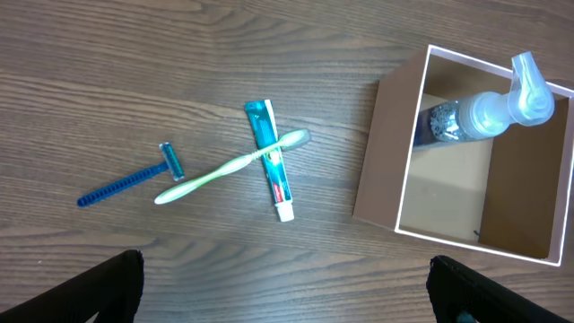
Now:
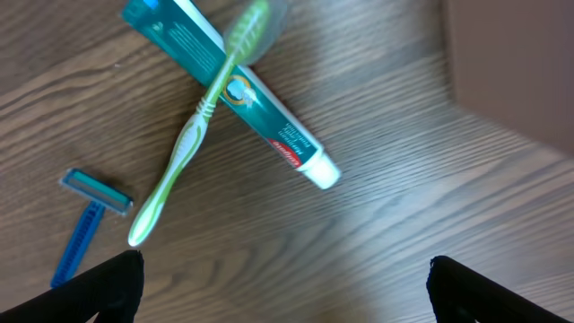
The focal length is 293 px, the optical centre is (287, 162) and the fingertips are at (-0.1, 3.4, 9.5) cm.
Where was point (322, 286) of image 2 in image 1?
[243, 296]
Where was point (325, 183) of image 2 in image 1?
[285, 217]
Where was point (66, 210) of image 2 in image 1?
[133, 162]
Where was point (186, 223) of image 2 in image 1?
[193, 208]
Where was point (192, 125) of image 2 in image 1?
[242, 159]
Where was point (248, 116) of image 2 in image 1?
[271, 168]
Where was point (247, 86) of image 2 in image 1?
[278, 157]
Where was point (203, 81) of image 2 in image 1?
[260, 145]
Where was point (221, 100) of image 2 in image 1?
[263, 156]
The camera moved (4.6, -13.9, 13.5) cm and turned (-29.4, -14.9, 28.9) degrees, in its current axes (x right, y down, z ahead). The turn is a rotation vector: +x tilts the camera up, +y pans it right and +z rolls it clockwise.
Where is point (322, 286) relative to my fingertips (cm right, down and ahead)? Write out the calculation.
Same point in image 1: (243, 296)
Lens distortion: small
Without the rotation = (243, 296) rotated by (29.4, 14.9, -28.9) degrees = (347, 129)
Parallax in y = 129 − 286 = -157 px
Pixels from centre = 129 − 162 = -33 px
Depth = (focal length × move down − pixels from centre × move ahead) ÷ parallax = (293 × (-13.9) − (-33) × 13.5) ÷ (-157) = (-4072.7 − (-445.5)) ÷ (-157) = -3627.2 ÷ (-157) = 23.1 cm
Right of the camera = (x − centre x) × depth ÷ focal length = (322 − 287) × 23.1 ÷ 293 = 2.8 cm
Down from the camera = (y − centre y) × depth ÷ focal length = (286 − 162) × 23.1 ÷ 293 = 9.8 cm
From the fingertips = (right, down, depth) − fingertips = (2.8, 9.8, 23.1) − (-0.1, 3.4, 9.5) = (2.9, 6.4, 13.6) cm
Would closing now pinch that exact spot? no
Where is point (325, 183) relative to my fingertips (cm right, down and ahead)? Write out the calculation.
Same point in image 1: (285, 217)
Lens distortion: small
Without the rotation = (285, 217) rotated by (29.4, 14.9, -28.9) degrees = (352, 40)
Parallax in y = 40 − 183 = -143 px
Pixels from centre = 40 − 162 = -122 px
Depth = (focal length × move down − pixels from centre × move ahead) ÷ parallax = (293 × (-13.9) − (-122) × 13.5) ÷ (-143) = (-4072.7 − (-1647)) ÷ (-143) = -2425.7 ÷ (-143) = 17.0 cm
Right of the camera = (x − centre x) × depth ÷ focal length = (325 − 287) × 17.0 ÷ 293 = 2.2 cm
Down from the camera = (y − centre y) × depth ÷ focal length = (183 − 162) × 17.0 ÷ 293 = 1.2 cm
From the fingertips = (right, down, depth) − fingertips = (2.2, 1.2, 17.0) − (-0.1, 3.4, 9.5) = (2.3, -2.2, 7.5) cm
Would closing now pinch that exact spot? no
